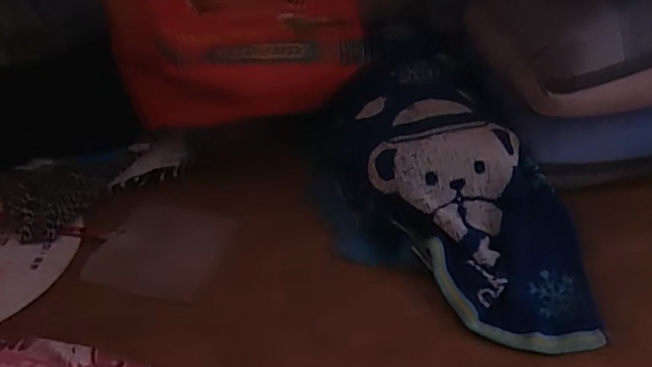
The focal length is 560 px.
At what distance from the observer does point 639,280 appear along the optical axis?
0.565m

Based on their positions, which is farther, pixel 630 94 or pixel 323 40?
pixel 323 40

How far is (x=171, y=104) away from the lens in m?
0.679

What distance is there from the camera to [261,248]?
2.088 ft

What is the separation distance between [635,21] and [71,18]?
0.731 m

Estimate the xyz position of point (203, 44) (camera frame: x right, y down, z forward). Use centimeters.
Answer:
(-14.4, -16.3, 65.9)

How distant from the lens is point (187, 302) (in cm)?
58.3

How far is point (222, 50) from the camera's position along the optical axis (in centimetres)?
64.5

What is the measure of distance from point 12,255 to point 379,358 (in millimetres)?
446

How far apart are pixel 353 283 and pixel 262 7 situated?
0.392 m

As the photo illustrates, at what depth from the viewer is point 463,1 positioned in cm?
76.2

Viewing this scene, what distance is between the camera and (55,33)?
32.52 inches

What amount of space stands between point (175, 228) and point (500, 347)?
1.271 ft

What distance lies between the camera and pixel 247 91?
650 millimetres

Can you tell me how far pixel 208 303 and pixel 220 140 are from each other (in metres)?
0.256

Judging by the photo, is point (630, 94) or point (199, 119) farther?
point (199, 119)

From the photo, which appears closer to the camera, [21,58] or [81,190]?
[81,190]

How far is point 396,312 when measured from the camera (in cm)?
54.2

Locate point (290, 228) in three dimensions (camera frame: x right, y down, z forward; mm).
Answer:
(-41, 52, 649)

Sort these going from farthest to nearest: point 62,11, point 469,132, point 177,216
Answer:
point 62,11
point 177,216
point 469,132

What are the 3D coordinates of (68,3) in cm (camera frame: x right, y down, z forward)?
(-38.4, -26.7, 83.5)

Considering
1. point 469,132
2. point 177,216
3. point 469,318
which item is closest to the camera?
point 469,318

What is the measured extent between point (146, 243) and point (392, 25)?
0.451m
